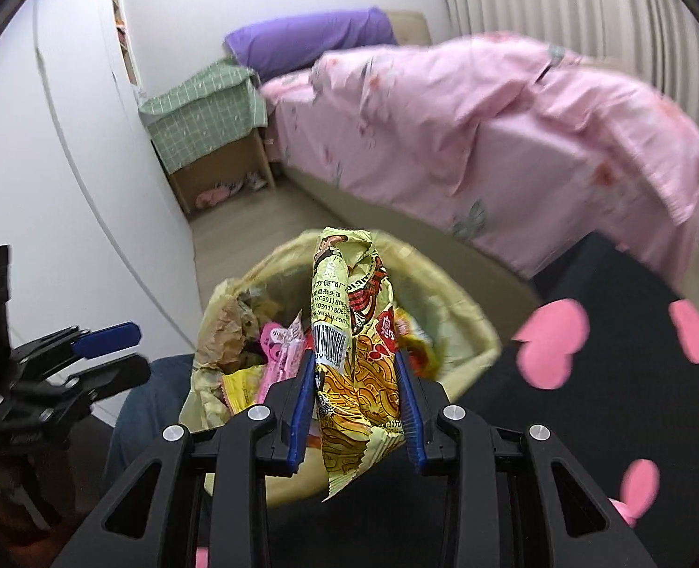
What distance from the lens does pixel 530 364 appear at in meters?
0.16

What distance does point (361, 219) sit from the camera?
1.02 metres

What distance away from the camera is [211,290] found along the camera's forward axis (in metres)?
1.11

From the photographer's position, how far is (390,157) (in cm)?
66.8

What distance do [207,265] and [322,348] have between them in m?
1.31

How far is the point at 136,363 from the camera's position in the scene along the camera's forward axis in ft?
0.40

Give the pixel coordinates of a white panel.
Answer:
(70, 183)

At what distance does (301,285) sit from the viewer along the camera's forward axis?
0.995ft

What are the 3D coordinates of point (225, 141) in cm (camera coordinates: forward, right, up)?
(132.1, -67.1, 76.9)

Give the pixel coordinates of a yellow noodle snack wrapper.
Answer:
(353, 346)

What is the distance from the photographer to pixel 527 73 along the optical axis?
0.32 meters

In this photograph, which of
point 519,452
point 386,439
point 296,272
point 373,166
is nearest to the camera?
point 519,452

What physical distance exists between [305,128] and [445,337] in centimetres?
109.3

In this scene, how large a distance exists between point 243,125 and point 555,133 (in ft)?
4.81

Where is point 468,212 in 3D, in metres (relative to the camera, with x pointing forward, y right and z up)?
(0.526, 0.236, 0.142)

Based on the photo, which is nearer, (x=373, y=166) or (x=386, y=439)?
(x=386, y=439)

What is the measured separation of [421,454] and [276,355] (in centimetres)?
21.7

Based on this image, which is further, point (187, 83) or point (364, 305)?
point (187, 83)

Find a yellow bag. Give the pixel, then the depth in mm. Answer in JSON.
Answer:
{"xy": [452, 299], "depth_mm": 227}

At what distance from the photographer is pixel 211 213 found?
163.2cm
